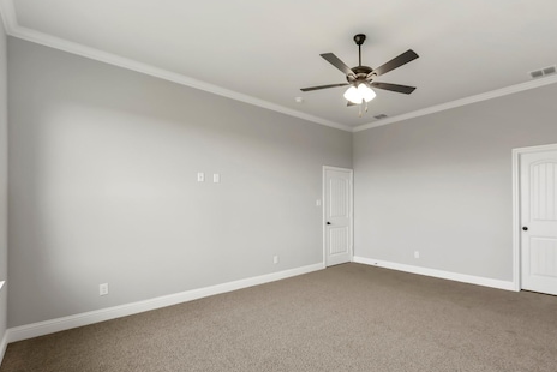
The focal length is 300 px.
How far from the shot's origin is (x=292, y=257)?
523 centimetres

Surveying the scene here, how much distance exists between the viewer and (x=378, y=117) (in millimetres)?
5617

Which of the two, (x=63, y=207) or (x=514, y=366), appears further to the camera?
(x=63, y=207)

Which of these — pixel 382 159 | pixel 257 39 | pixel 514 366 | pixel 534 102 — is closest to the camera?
pixel 514 366

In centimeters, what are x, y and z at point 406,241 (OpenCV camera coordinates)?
(237, 103, 533)

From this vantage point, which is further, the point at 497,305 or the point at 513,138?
the point at 513,138

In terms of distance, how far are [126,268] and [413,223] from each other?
446 cm

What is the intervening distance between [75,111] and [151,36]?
114cm

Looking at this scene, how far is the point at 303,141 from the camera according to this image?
556 centimetres

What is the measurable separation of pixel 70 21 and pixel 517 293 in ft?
19.9

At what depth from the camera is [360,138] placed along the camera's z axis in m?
6.31

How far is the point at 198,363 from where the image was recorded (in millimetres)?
2485

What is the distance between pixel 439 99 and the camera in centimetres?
462

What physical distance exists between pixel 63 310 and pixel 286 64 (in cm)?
355

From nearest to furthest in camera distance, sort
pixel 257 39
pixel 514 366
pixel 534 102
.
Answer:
pixel 514 366 < pixel 257 39 < pixel 534 102

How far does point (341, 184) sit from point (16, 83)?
487 centimetres

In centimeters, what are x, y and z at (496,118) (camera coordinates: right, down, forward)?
(326, -101, 429)

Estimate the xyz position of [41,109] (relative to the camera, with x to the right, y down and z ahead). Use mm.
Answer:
(-2291, -732, 3305)

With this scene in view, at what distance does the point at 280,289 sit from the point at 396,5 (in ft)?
12.1

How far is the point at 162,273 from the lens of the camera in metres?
3.88

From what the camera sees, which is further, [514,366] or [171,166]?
[171,166]

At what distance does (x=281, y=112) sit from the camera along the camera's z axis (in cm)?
528

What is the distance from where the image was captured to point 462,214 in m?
4.59
